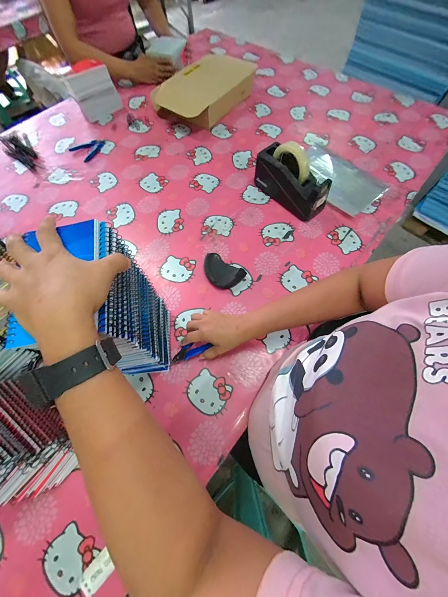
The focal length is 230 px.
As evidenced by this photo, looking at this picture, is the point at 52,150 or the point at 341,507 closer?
the point at 341,507

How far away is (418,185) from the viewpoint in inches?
25.52

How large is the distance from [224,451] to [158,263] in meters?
0.43

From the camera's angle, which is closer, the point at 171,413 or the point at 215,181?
the point at 171,413

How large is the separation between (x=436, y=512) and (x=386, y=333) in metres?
0.13

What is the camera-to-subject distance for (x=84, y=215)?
0.64 meters

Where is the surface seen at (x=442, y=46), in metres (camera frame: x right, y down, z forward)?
(1.074, -1.240, 1.131)

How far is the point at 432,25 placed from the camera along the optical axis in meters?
1.08

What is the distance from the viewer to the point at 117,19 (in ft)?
2.81

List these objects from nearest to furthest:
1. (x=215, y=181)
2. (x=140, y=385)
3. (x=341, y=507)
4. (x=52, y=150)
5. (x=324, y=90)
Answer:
(x=341, y=507) < (x=140, y=385) < (x=215, y=181) < (x=52, y=150) < (x=324, y=90)

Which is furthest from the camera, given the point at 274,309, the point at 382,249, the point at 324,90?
the point at 382,249

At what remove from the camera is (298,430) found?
22.7 centimetres

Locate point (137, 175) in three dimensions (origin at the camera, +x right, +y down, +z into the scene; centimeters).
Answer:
(-26.4, -37.7, 70.1)

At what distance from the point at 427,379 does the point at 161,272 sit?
20.05 inches

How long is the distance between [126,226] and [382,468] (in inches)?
26.42

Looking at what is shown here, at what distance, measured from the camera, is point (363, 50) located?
4.385ft

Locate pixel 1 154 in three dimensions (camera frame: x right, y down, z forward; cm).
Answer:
(-73.1, -47.3, 75.5)

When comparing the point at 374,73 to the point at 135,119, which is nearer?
the point at 135,119

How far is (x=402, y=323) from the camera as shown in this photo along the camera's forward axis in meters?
0.22

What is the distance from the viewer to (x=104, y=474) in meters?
0.16

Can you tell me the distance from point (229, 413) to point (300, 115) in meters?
0.97

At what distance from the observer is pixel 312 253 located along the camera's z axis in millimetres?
577

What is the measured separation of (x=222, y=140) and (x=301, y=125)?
27.6cm
